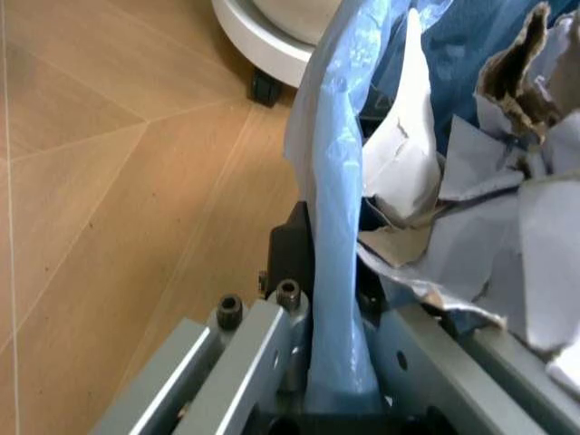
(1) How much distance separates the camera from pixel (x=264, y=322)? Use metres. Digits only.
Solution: 0.079
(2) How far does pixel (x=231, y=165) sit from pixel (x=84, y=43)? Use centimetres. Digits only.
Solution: 32.5
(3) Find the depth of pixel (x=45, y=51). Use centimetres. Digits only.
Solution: 50.6
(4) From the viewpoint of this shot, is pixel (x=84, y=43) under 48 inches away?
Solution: yes
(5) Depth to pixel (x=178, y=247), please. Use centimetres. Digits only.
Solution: 42.5
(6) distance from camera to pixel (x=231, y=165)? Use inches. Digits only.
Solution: 19.0
